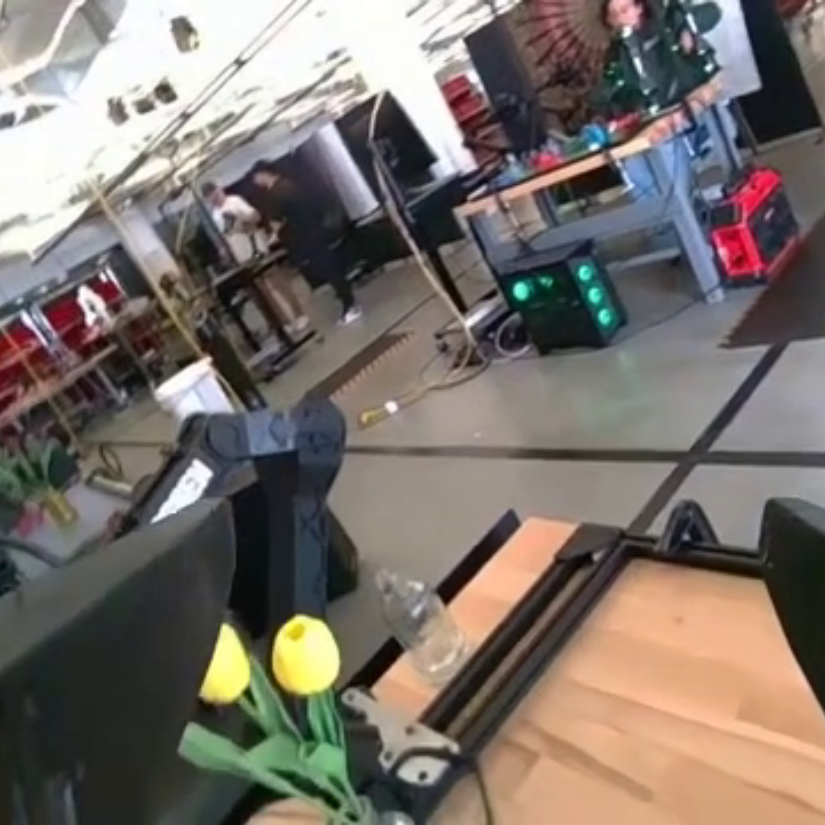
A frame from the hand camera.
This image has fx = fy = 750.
Hey, how wide's the yellow bloom at pixel (303, 654)?
Answer: 4.9 centimeters
What's the z-distance of the yellow bloom at pixel (303, 654) from the camera?
Answer: 55.8 centimeters
